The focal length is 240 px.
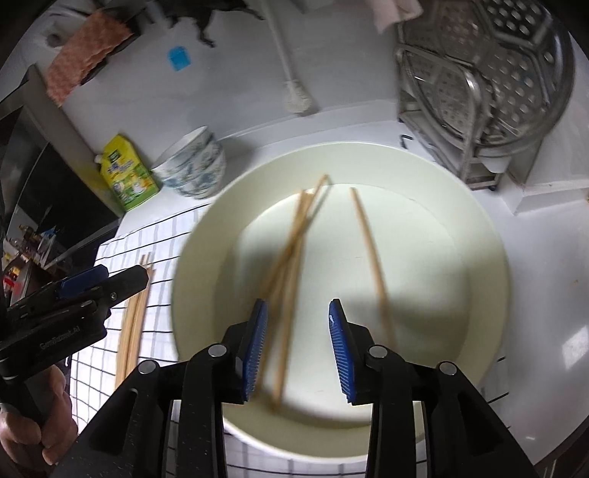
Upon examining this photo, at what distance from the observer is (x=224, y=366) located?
6.9cm

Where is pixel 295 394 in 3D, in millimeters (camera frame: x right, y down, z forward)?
(0, 129, 165)

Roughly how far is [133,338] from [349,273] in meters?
0.318

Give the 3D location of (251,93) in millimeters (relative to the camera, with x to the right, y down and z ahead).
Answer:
(-77, -264, 359)

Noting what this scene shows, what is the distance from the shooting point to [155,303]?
0.951ft

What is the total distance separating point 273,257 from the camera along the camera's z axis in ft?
0.817

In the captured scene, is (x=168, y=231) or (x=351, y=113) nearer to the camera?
(x=168, y=231)

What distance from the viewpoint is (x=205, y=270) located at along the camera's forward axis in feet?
0.777

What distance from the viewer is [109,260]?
0.383 m

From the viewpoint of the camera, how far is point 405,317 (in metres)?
0.177

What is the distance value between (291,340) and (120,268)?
37.8 centimetres

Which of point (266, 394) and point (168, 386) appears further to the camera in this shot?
point (266, 394)

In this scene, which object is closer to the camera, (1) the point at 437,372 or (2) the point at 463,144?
(1) the point at 437,372

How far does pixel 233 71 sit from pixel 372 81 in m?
0.245

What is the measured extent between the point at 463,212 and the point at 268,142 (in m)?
0.371

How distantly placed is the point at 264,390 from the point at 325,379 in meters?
0.055

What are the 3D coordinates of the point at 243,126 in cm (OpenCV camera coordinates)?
(-9.9, -22.1, 41.2)

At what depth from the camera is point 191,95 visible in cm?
34.5

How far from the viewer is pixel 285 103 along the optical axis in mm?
373

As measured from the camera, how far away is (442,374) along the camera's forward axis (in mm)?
58

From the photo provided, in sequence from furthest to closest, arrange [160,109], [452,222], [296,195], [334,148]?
[160,109] → [296,195] → [334,148] → [452,222]

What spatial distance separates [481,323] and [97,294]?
0.269 metres

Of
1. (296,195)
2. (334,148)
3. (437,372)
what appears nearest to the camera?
(437,372)
